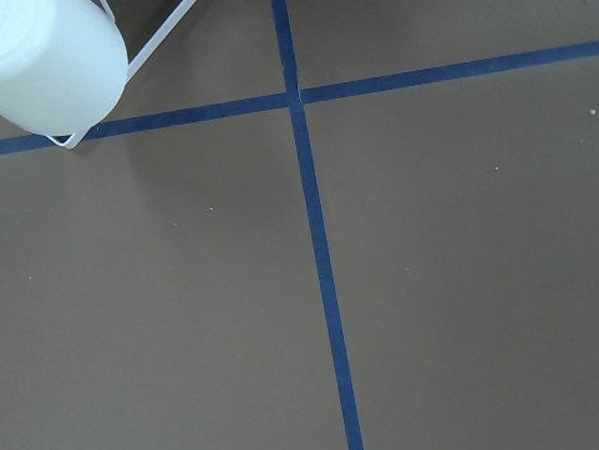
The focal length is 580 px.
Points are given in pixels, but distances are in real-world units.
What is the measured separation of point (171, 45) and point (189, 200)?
10.2 centimetres

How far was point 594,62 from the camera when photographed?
1.278 ft

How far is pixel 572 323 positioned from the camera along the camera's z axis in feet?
1.270

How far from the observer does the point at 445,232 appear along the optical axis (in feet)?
1.260

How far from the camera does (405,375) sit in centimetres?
38.2

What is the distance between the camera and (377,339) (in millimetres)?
381

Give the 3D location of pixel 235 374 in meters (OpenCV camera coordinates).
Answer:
(-0.042, 0.098, 0.377)

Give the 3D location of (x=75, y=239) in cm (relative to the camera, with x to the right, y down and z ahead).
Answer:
(-14.6, 1.0, 37.4)

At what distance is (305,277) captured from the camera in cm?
38.0

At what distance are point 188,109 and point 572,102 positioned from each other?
253mm

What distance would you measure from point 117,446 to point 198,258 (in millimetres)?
133

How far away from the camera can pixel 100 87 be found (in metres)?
0.274

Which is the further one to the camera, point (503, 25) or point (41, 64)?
point (503, 25)

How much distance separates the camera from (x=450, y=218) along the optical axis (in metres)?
0.384

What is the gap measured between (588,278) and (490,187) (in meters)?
0.089

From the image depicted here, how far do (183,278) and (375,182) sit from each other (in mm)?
141

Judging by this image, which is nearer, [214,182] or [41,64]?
[41,64]

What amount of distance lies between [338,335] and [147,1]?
0.251 m

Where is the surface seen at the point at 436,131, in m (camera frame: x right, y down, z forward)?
(0.090, -0.062, 0.385)

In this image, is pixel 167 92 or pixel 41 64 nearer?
pixel 41 64

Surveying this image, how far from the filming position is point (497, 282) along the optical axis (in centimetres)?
38.5
